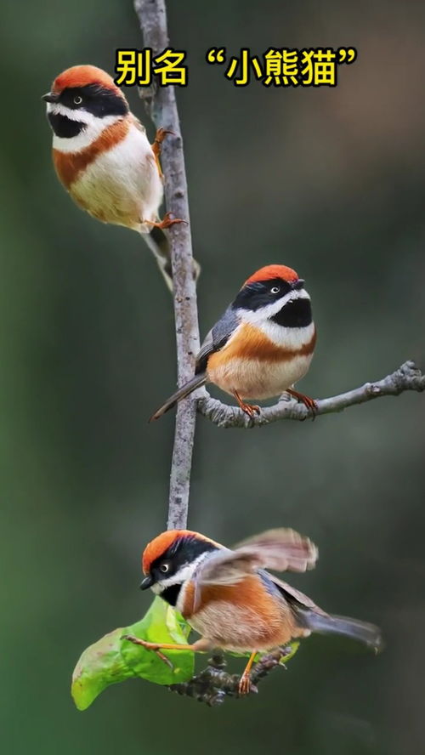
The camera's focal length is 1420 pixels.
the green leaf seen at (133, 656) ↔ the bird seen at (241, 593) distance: 0.054 meters
